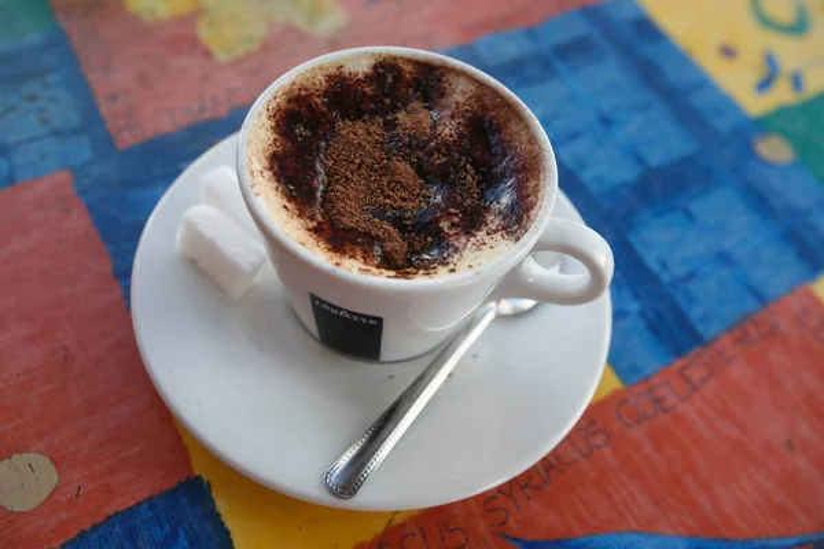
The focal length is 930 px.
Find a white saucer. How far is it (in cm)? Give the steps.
Pixel: (342, 395)
Endpoints: (136, 334), (573, 424)
Size in the image = √((573 − 136)² + (424 − 334)²) = 446 px
Physical size ≈ 13.4 cm
Distance = focal length × physical size ÷ size in the image = 930 × 13.4 ÷ 446 = 27.9 cm
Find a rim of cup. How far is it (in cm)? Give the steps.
Pixel: (379, 279)
Endpoints: (236, 158), (555, 194)
Size in the image = √((555 − 236)² + (194 − 158)²) = 321 px
Physical size ≈ 8.7 cm
Distance = focal length × physical size ÷ size in the image = 930 × 8.7 ÷ 321 = 25.2 cm
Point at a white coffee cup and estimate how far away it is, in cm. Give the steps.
Pixel: (422, 299)
Endpoints: (268, 250), (611, 264)
Size in the image = √((611 − 268)² + (264 − 250)²) = 343 px
Physical size ≈ 9.8 cm
Distance = focal length × physical size ÷ size in the image = 930 × 9.8 ÷ 343 = 26.6 cm
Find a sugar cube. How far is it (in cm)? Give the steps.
Pixel: (220, 249)
Endpoints: (184, 212), (253, 282)
Size in the image = √((253 − 184)² + (282 − 212)²) = 98 px
Physical size ≈ 3.0 cm
Distance = focal length × physical size ÷ size in the image = 930 × 3.0 ÷ 98 = 28.5 cm
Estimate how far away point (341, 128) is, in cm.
28.5
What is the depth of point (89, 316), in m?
0.310
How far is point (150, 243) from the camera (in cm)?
29.7
